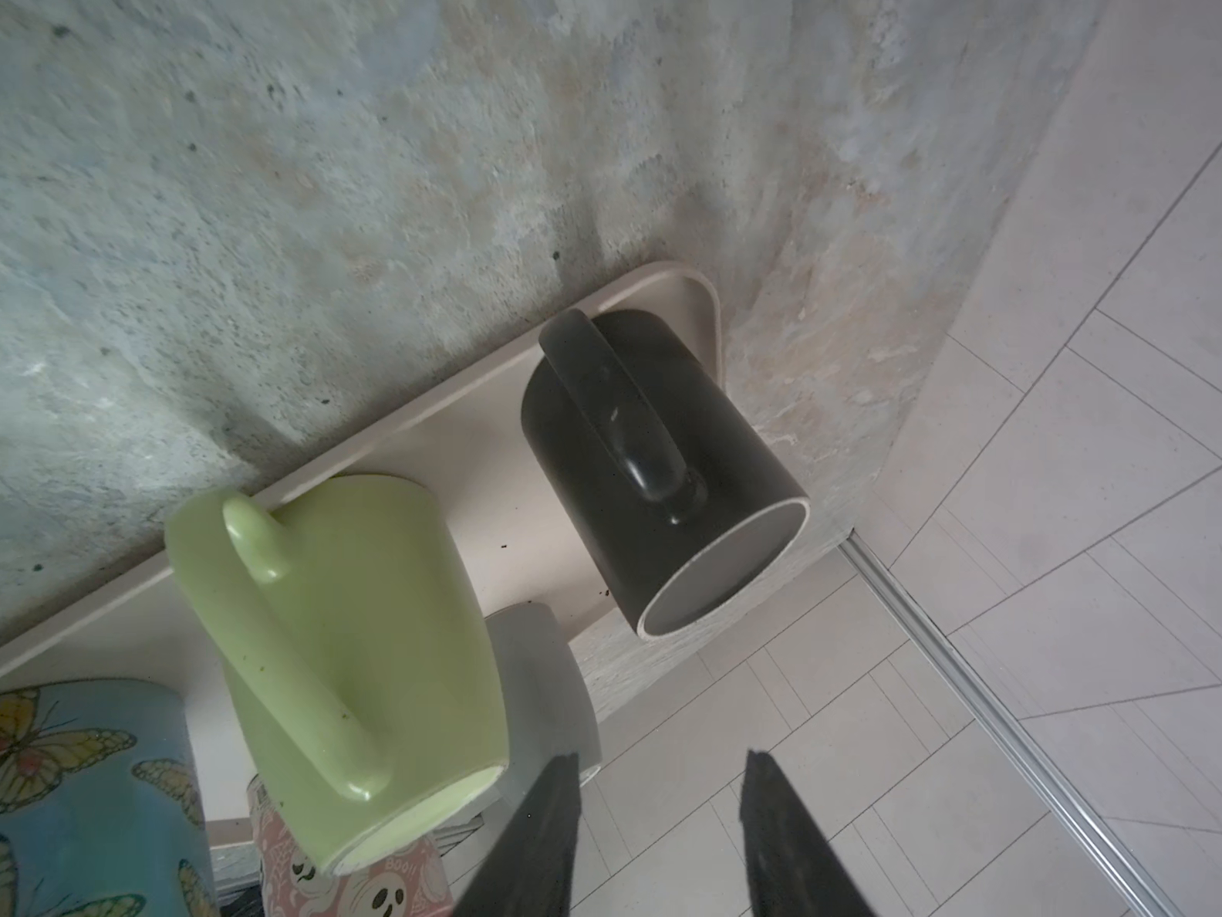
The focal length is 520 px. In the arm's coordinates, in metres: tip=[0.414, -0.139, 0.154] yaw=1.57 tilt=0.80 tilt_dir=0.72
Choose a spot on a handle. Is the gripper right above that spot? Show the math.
Handle: at (232, 552)
Spot straight below the gripper: (387, 297)
Offset right in the picture ≈ -0.062 m
Offset up in the picture ≈ -0.017 m
Picture right, in the arm's axes = (cos(yaw), sin(yaw)) = (cos(1.57), sin(1.57)) = (0.001, 1.000)
Picture up, in the arm's axes = (-sin(yaw), cos(yaw)) = (-1.000, 0.001)
Move = offset right · picture right + offset up · picture up = -0.062 · (0.001, 1.000) + (-0.017) · (-1.000, 0.001) = (0.017, -0.062) m
Target = tip + move = (0.414, -0.139) + (0.017, -0.062) = (0.431, -0.201) m
Distance to move = √(0.017² + (-0.062)²) = 0.064 m
Lined up (within 0.02 m)? 0.064 ≥ 0.02, so no
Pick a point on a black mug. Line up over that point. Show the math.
Black mug: at (684, 503)
Spot straight below the gripper: (387, 297)
Offset right in the picture ≈ 0.046 m
Offset up in the picture ≈ -0.031 m
Picture right, in the arm's axes = (cos(yaw), sin(yaw)) = (cos(1.57), sin(1.57)) = (0.001, 1.000)
Picture up, in the arm's axes = (-sin(yaw), cos(yaw)) = (-1.000, 0.001)
Move = offset right · picture right + offset up · picture up = 0.046 · (0.001, 1.000) + (-0.031) · (-1.000, 0.001) = (0.031, 0.046) m
Target = tip + move = (0.414, -0.139) + (0.031, 0.046) = (0.445, -0.093) m
Distance to move = √(0.031² + 0.046²) = 0.055 m
Lined up before the move (within 0.02 m)? 0.055 ≥ 0.02, so no
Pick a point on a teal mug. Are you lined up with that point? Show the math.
Teal mug: at (72, 790)
Spot straight below the gripper: (387, 297)
Offset right in the picture ≈ -0.155 m
Offset up in the picture ≈ -0.085 m
Picture right, in the arm's axes = (cos(yaw), sin(yaw)) = (cos(1.57), sin(1.57)) = (0.001, 1.000)
Picture up, in the arm's axes = (-sin(yaw), cos(yaw)) = (-1.000, 0.001)
Move = offset right · picture right + offset up · picture up = -0.155 · (0.001, 1.000) + (-0.085) · (-1.000, 0.001) = (0.085, -0.155) m
Target = tip + move = (0.414, -0.139) + (0.085, -0.155) = (0.499, -0.294) m
Distance to move = √(0.085² + (-0.155)²) = 0.177 m
Lined up (within 0.02 m)? 0.177 ≥ 0.02, so no
